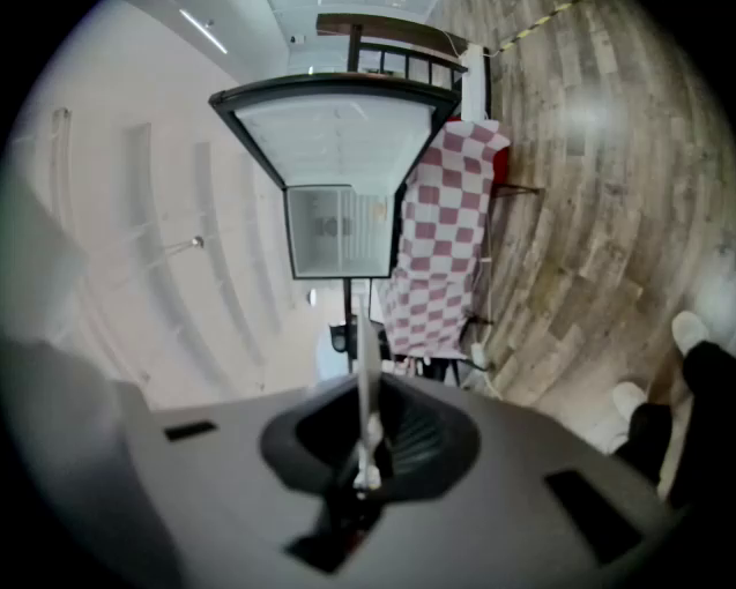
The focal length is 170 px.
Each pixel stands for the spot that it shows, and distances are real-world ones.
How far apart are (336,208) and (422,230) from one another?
0.439 m

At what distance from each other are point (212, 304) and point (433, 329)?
333.4 cm

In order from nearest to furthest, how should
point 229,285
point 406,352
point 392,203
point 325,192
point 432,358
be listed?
point 392,203, point 325,192, point 406,352, point 432,358, point 229,285

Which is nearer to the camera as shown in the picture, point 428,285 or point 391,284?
point 428,285

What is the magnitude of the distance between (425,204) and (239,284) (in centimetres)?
375.4

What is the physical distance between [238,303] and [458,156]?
12.905ft

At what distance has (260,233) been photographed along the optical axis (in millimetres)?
3510

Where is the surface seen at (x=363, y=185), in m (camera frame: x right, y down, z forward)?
(-0.017, -0.353, 0.507)

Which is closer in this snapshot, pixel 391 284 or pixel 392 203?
pixel 392 203

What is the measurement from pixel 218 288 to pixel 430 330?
3.395m

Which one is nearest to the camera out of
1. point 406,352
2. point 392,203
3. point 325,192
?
point 392,203

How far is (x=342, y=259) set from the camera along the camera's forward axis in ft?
2.954

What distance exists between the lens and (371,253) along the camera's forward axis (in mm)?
909

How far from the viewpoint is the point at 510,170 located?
0.717 m

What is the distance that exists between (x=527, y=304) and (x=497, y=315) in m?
0.249

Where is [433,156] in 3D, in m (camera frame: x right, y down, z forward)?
(0.215, -0.456, 0.460)

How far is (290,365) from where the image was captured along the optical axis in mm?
4213

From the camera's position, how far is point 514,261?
82.5cm

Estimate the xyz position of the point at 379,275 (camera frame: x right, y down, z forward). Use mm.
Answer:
(51, -85, 764)

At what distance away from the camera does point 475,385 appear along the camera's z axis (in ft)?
3.876

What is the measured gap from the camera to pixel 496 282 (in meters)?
0.989

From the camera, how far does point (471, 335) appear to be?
1.242m

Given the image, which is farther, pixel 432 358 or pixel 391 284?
pixel 432 358
